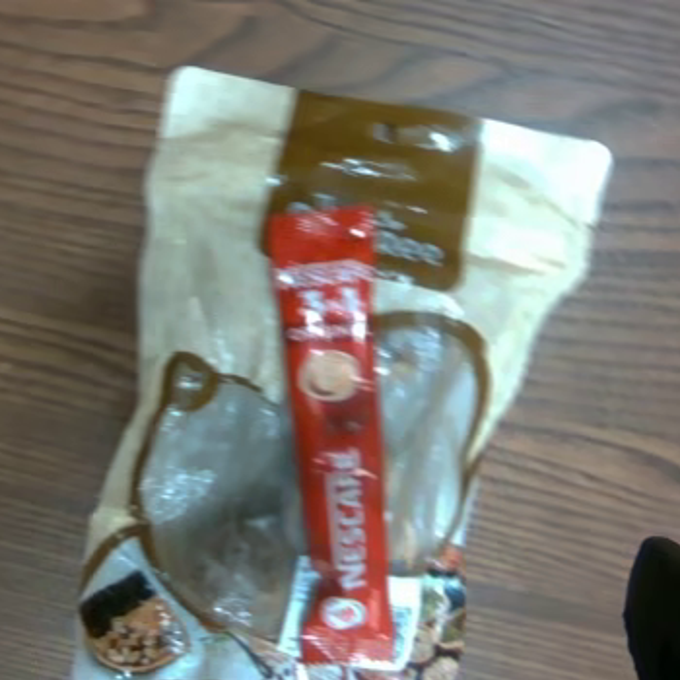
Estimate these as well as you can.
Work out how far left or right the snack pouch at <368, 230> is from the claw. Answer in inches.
right by 1.1 in
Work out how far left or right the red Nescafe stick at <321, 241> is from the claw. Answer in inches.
right by 0.5 in
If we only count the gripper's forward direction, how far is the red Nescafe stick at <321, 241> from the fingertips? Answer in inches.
roughly 4.9 in
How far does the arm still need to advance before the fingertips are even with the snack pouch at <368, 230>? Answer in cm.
roughly 12.8 cm
